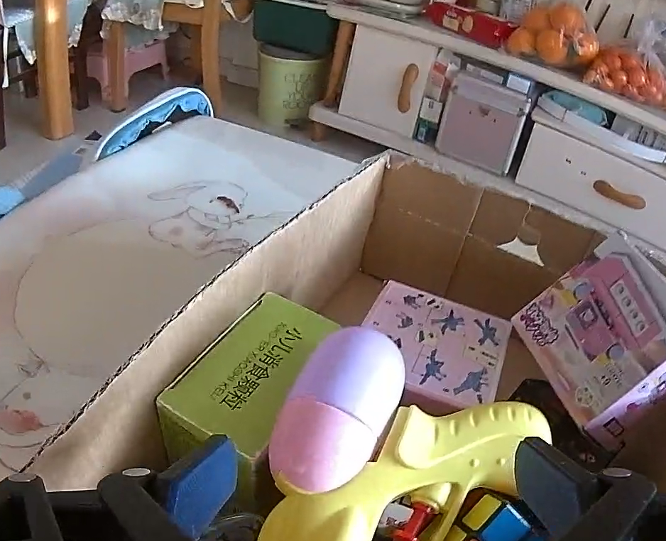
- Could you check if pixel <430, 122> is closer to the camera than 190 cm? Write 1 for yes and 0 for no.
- 1
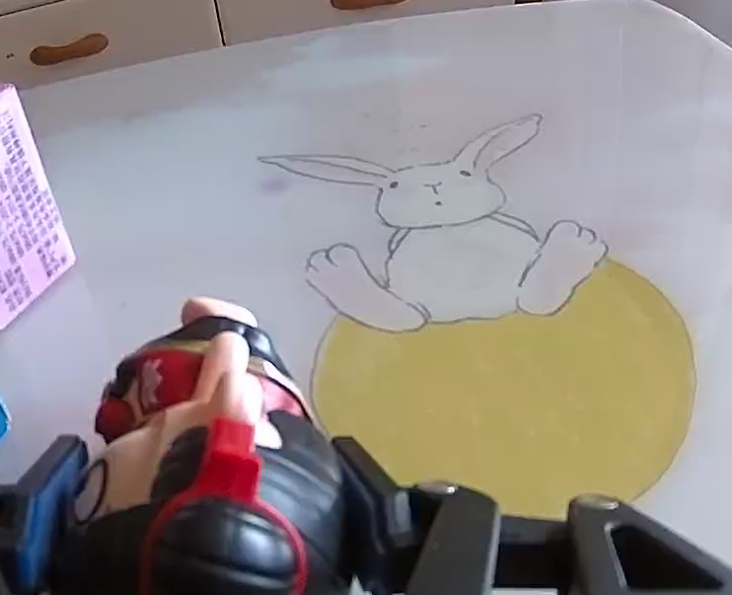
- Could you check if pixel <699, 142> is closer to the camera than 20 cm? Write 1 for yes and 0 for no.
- 0
